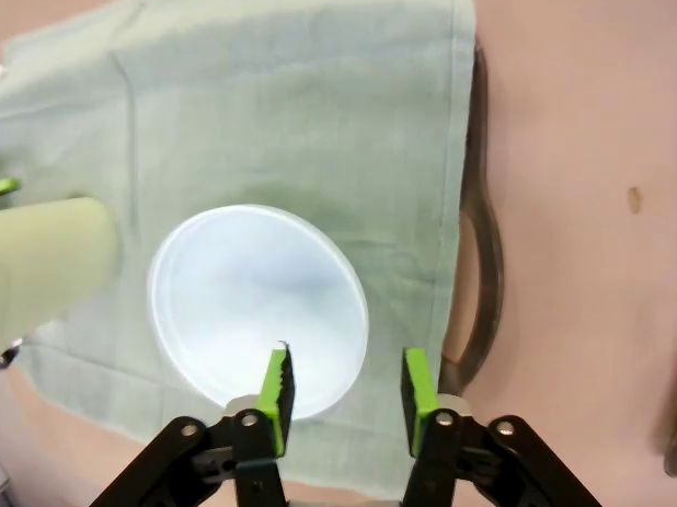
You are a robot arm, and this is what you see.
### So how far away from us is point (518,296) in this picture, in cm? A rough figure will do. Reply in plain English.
Point (518,296) sits 20 centimeters from the camera.

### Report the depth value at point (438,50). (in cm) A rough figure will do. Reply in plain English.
Point (438,50) is at a depth of 18 centimeters.

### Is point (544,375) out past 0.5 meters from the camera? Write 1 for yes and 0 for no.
0

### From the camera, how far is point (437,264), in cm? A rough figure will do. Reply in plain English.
Looking through the camera, point (437,264) is about 21 centimeters away.

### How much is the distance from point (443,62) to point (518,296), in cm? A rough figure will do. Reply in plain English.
As the crow flies, point (443,62) to point (518,296) is 13 centimeters.

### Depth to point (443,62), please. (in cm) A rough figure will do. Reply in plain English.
The camera is separated from point (443,62) by 18 centimeters.

